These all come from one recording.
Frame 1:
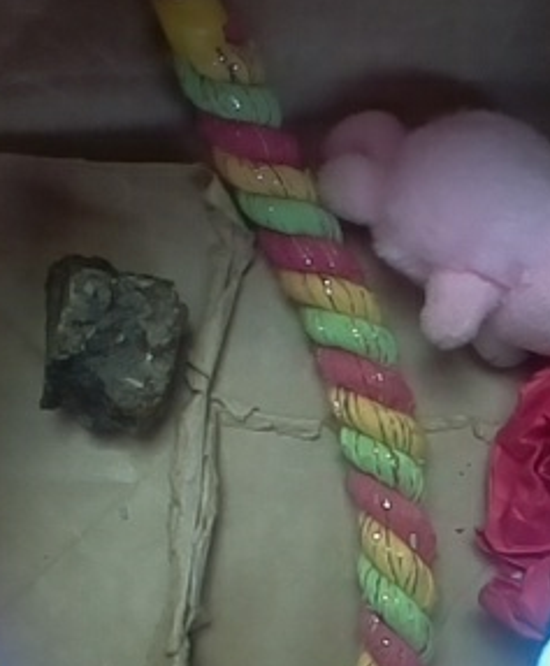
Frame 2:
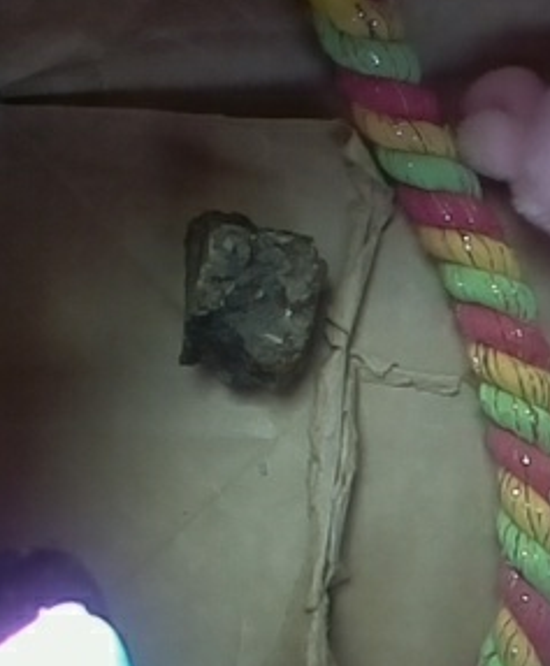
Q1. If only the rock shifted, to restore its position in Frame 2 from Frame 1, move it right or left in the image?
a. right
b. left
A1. a

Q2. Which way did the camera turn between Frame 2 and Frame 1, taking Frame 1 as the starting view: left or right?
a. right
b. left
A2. b

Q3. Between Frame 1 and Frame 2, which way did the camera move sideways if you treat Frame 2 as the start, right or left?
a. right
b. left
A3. a

